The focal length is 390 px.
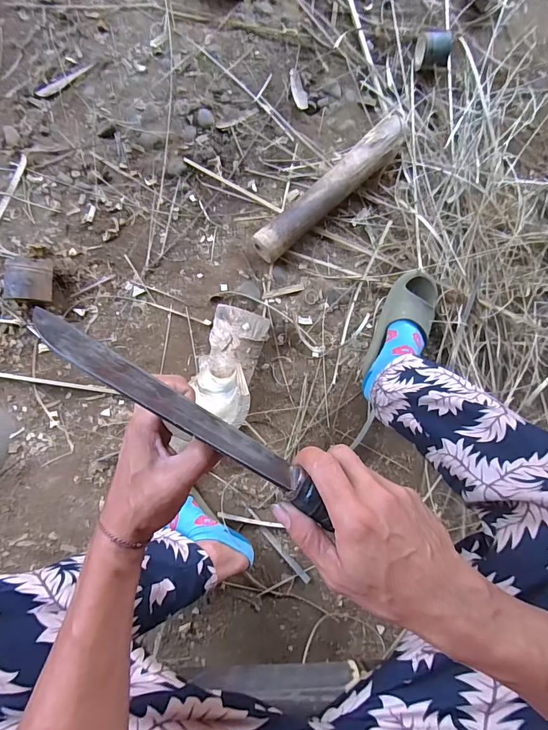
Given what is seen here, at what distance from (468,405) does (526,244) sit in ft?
1.54

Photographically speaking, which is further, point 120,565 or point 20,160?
point 20,160

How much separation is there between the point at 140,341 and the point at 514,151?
2.888 feet

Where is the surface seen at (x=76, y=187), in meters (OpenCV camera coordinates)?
(-0.385, -0.347, 0.763)

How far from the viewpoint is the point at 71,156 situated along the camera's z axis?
29.97 inches

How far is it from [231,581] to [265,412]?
321mm

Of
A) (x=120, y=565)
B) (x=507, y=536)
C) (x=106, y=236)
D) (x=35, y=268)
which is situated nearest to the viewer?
(x=120, y=565)

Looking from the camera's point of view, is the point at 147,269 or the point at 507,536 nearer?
the point at 507,536

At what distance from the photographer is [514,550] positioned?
1.304ft

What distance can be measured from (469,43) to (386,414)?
827mm

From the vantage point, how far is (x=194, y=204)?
0.79 metres

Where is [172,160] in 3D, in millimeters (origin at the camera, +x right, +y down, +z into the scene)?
(-203, -407, 780)

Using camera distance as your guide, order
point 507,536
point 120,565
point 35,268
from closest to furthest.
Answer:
point 120,565
point 507,536
point 35,268

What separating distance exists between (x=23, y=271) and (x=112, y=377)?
1.878 ft

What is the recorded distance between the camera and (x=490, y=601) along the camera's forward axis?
250 mm

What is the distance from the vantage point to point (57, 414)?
2.416 feet

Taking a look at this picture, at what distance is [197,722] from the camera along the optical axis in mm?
356

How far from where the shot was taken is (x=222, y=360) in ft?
2.40

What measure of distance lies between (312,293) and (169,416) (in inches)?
23.06

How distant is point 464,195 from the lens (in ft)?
2.65

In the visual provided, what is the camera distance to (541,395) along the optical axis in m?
0.81

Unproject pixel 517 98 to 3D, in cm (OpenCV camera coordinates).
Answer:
(53.2, -58.2, 85.4)

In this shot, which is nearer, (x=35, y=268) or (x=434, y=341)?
(x=35, y=268)
